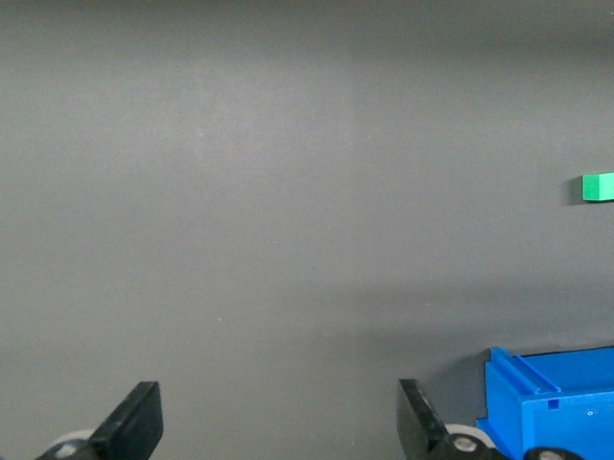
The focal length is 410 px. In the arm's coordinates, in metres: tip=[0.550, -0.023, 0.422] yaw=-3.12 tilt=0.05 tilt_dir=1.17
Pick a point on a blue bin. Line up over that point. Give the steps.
Blue bin: at (570, 401)
Spot straight below the gripper: (305, 258)
Gap right in the image ≈ 0.305 m
Gap up in the image ≈ -0.149 m
Image right, in the arm's axes = (cos(yaw), sin(yaw)) = (cos(-3.12), sin(-3.12)) = (-1.000, -0.022)
Image up, in the arm's axes = (-sin(yaw), cos(yaw)) = (0.022, -1.000)
Move = gap right * image right + gap up * image up = 0.305 * (-1.000, -0.022) + (-0.149) * (0.022, -1.000) = (-0.308, 0.142) m
Goal = tip + move = (0.550, -0.023) + (-0.308, 0.142) = (0.242, 0.119) m
Distance to move = sqrt((-0.308)^2 + 0.142^2) = 0.339 m
Lined up before the move (within 0.02 m)? 0.339 >= 0.02, so no
